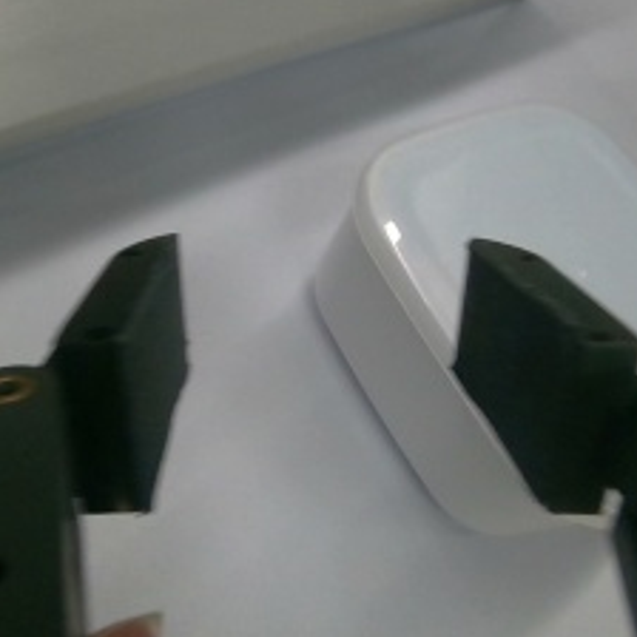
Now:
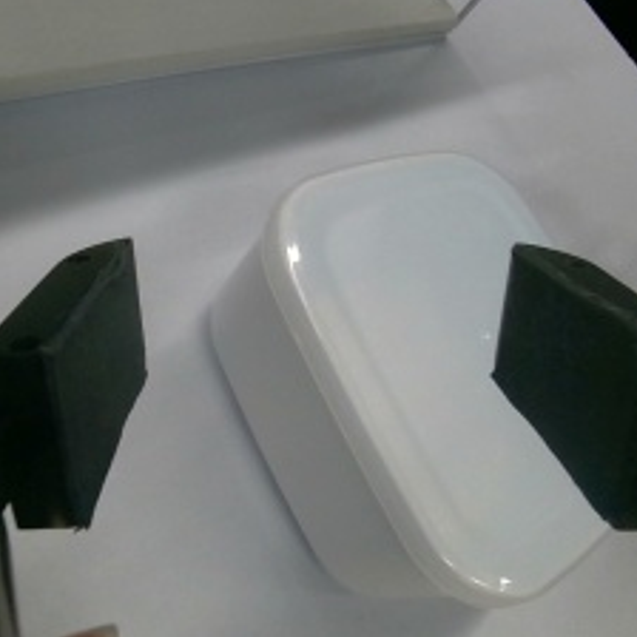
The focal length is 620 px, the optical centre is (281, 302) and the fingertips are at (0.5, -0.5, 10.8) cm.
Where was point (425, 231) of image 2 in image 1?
[510, 180]
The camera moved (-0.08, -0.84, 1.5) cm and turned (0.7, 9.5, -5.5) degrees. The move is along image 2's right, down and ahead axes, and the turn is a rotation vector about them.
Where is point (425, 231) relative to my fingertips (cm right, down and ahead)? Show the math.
In image 1: (510, 180)
Lens distortion: small
With the camera's turn undone = (510, 180) rotated by (-0.7, -9.5, 5.5) degrees = (408, 210)
Parallax in y = 210 - 231 = -21 px
Pixels from centre = 210 - 302 = -92 px
Depth = (focal length * move down - pixels from centre * move ahead) / parallax = (620 * (-0.84) - (-92) * 1.5) / (-21) = (-520.8 - (-138)) / (-21) = -382.8 / (-21) = 18.2 cm
Right of the camera = (x - centre x) * depth / focal length = (425 - 281) * 18.2 / 620 = 4.2 cm
Down from the camera = (y - centre y) * depth / focal length = (231 - 302) * 18.2 / 620 = -2.1 cm
From the fingertips = (right, down, depth) - fingertips = (4.2, -2.1, 18.2) - (0.5, -0.5, 10.8) = (3.7, -1.6, 7.4) cm
Between the fingers? no
